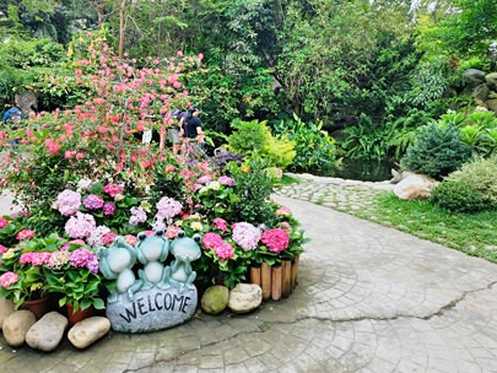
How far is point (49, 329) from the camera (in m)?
2.316
